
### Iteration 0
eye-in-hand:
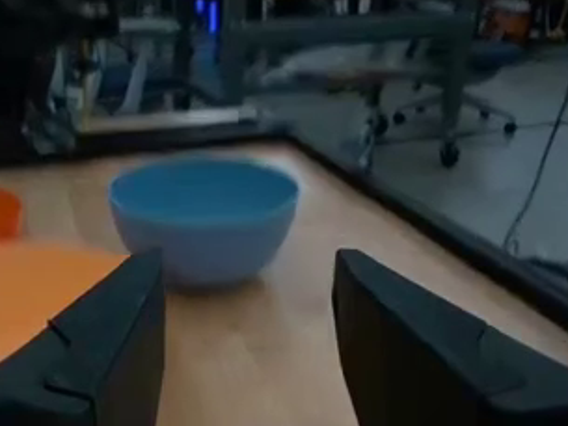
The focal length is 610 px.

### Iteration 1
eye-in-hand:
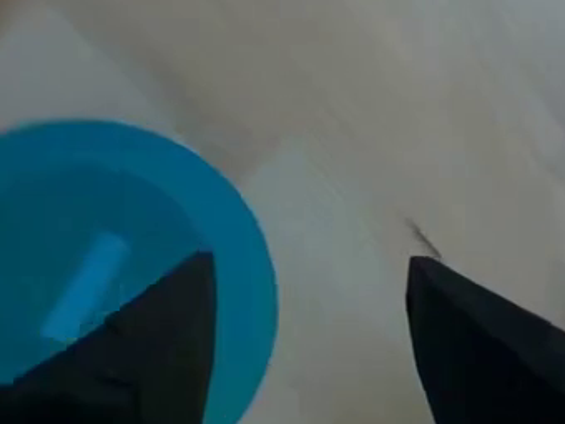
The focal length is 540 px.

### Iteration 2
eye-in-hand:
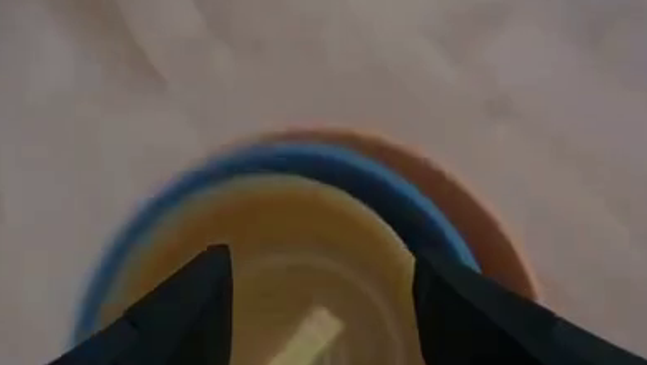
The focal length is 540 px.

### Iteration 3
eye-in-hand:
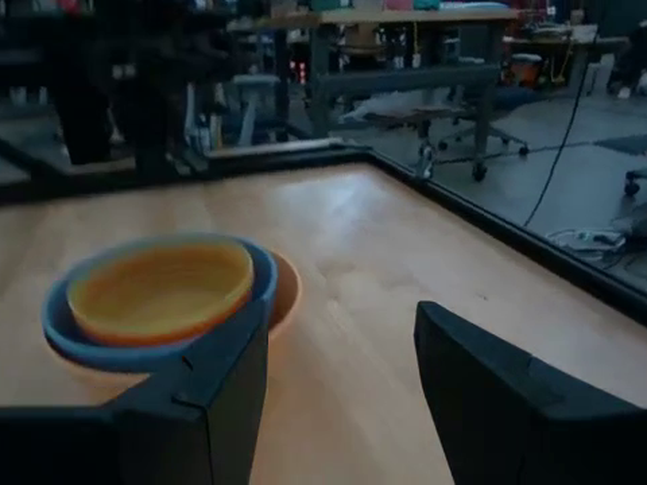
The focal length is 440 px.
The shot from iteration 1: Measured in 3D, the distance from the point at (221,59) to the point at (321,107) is 2 inches.
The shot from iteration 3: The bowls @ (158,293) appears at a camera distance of 13 inches.
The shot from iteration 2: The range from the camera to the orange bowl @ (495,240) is 7 inches.
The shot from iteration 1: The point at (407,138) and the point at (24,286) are 7 inches apart.
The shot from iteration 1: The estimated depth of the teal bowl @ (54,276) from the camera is 8 inches.
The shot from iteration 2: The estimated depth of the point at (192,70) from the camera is 13 inches.
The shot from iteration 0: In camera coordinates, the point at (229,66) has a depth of 91 inches.
